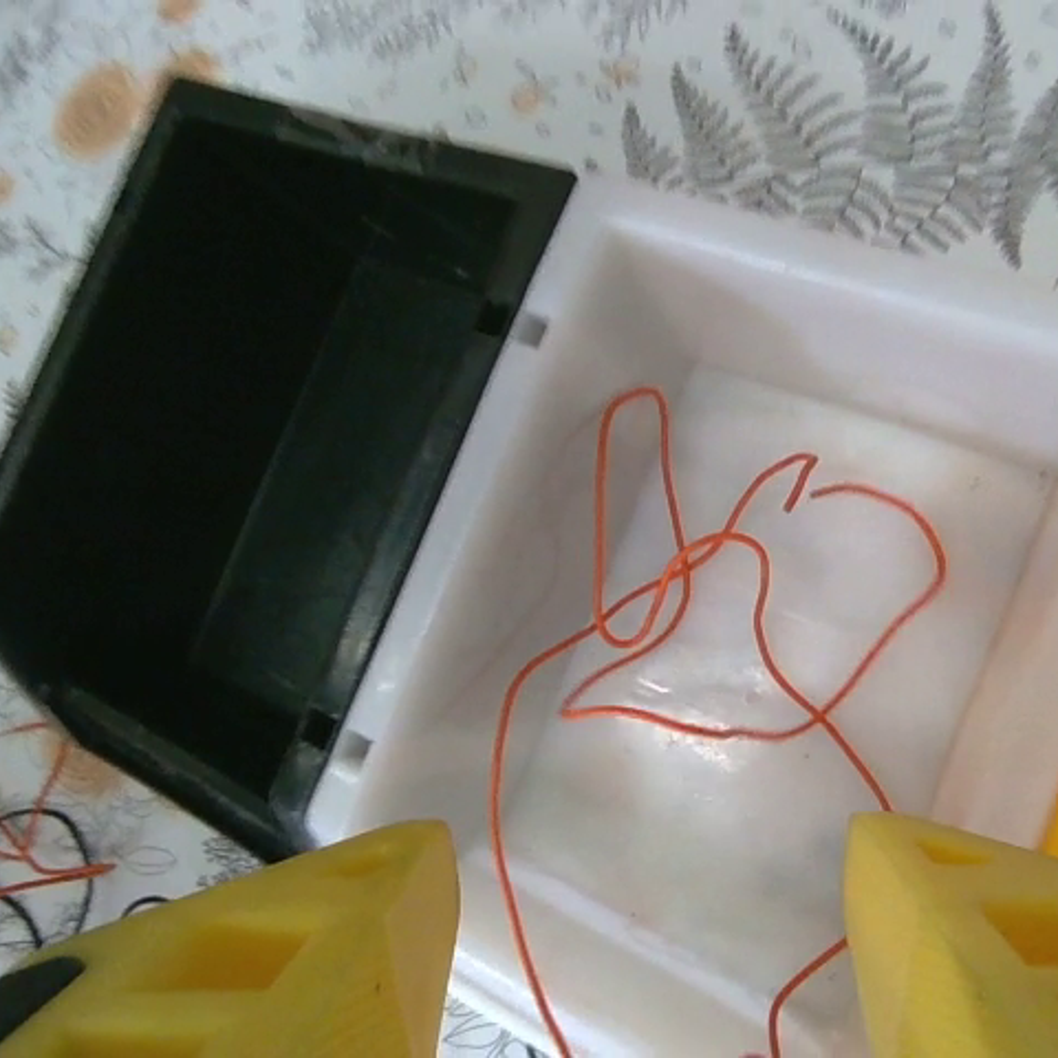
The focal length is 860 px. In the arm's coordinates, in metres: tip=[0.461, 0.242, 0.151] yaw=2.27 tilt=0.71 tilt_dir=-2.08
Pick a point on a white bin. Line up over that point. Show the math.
White bin: at (878, 298)
Spot straight below the gripper: (798, 776)
Gap right in the image ≈ 0.029 m
Gap up in the image ≈ 0.087 m
Image right, in the arm's axes = (cos(yaw), sin(yaw)) = (cos(2.27), sin(2.27)) = (-0.644, 0.765)
Image up, in the arm's axes = (-sin(yaw), cos(yaw)) = (-0.765, -0.644)
Move = gap right * image right + gap up * image up = 0.029 * (-0.644, 0.765) + 0.087 * (-0.765, -0.644) = (-0.085, -0.034) m
Target = tip + move = (0.461, 0.242) + (-0.085, -0.034) = (0.376, 0.208) m
Distance to move = sqrt((-0.085)^2 + (-0.034)^2) = 0.092 m
Lined up before moving (within 0.02 m)? 0.092 >= 0.02, so no
